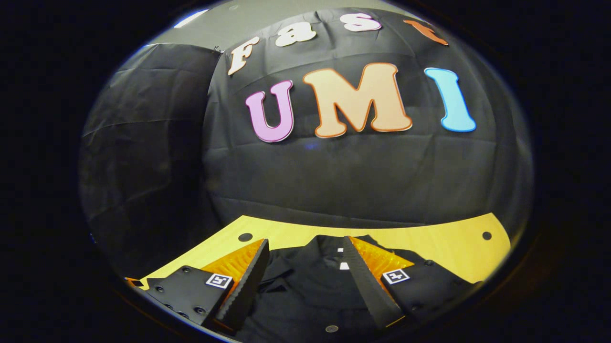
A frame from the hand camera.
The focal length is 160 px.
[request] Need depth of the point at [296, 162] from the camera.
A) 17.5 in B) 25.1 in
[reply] B
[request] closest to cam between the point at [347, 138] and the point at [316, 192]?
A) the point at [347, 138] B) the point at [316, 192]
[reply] A
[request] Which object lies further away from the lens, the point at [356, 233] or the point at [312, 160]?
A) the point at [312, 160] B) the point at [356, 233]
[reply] A
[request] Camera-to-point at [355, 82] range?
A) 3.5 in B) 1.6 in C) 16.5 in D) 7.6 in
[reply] C
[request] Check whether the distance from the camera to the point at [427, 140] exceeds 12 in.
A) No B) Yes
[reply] B
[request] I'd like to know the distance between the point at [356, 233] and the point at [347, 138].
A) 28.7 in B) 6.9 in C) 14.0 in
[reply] C
